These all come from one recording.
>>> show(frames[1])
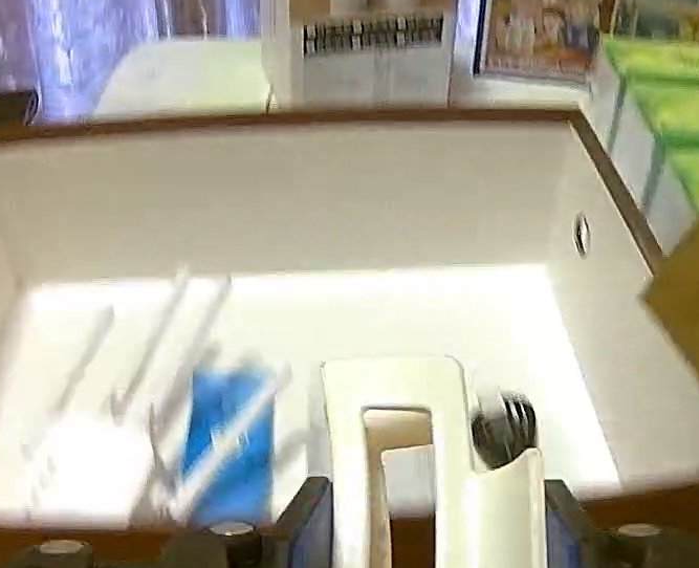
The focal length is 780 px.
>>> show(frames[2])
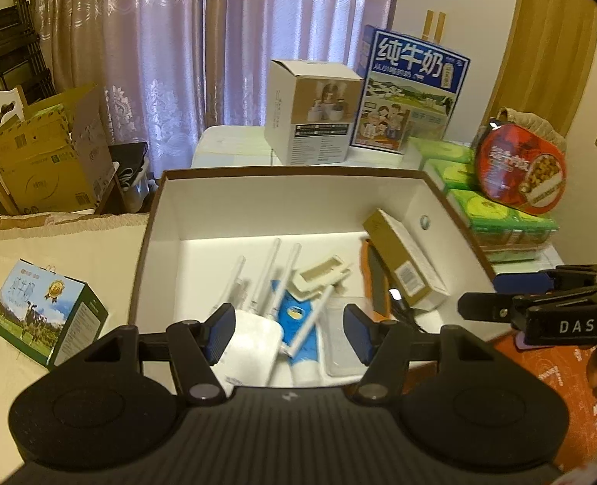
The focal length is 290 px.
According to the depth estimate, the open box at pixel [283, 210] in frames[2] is thirty-seven centimetres from the camera.
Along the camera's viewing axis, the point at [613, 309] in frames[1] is thirty-seven centimetres out.
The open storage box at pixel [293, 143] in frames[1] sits forty-two centimetres from the camera.
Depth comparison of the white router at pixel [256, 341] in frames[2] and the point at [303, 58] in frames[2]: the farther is the point at [303, 58] in frames[2].
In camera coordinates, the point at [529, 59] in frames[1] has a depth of sixty-seven centimetres.
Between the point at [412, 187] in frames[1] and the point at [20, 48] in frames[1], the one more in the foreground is the point at [412, 187] in frames[1].
